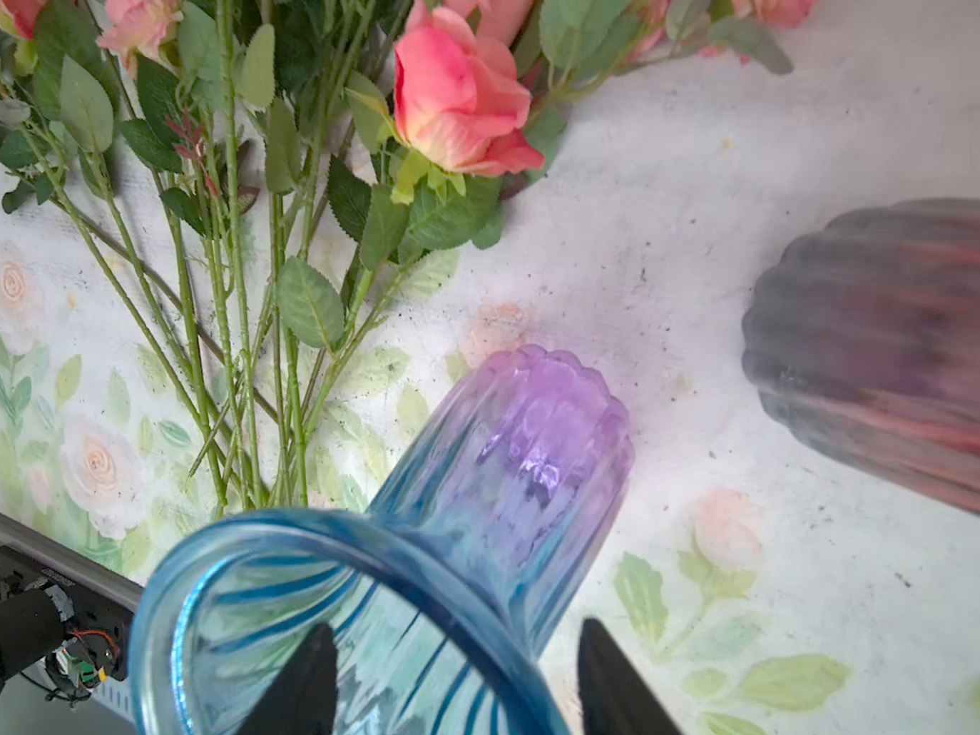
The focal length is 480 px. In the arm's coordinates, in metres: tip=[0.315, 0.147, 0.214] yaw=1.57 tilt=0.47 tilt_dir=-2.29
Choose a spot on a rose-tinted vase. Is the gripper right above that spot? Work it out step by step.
Rose-tinted vase: pixel (948, 325)
Where the gripper would land: (580, 408)
Offset right in the image ≈ 0.107 m
Offset up in the image ≈ 0.056 m
Image right, in the arm's axes = (cos(yaw), sin(yaw)) = (cos(1.57), sin(1.57)) = (0.001, 1.000)
Image up, in the arm's axes = (-sin(yaw), cos(yaw)) = (-1.000, 0.001)
Move = offset right * image right + offset up * image up = 0.107 * (0.001, 1.000) + 0.056 * (-1.000, 0.001) = (-0.056, 0.107) m
New position = tip + move = (0.315, 0.147) + (-0.056, 0.107) = (0.259, 0.254) m
Distance to move = sqrt((-0.056)^2 + 0.107^2) = 0.121 m
Lined up (within 0.02 m)? 0.121 >= 0.02, so no
